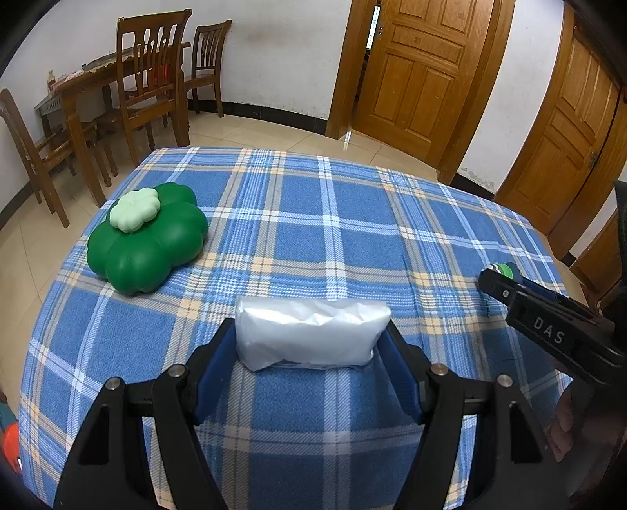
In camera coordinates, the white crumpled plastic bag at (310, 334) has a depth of 0.096 meters.
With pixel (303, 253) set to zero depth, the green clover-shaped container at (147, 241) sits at -0.044 meters.
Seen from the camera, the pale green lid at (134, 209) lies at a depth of 0.117 meters.
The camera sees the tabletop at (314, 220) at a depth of 0.185 meters.
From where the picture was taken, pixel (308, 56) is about 1.224 meters away.
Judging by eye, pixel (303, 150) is 1.447 meters from the camera.
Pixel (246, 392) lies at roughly 0.102 meters from the camera.
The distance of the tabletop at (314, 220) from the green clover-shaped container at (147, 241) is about 0.121 meters.
